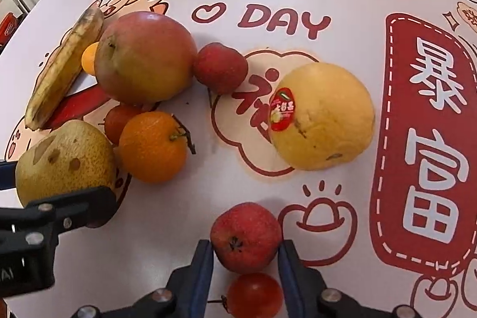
- What distance is the red apple at pixel x=245, y=237 from the camera at?
- The red apple at pixel x=245, y=237 sits about 10.9 cm away.
- For a two-finger grasp, how wide is the red apple at pixel x=245, y=237?
- Maybe 3.2 cm.
- i need the depth for the small red tomato at pixel x=254, y=297
- 11.1 cm, roughly.
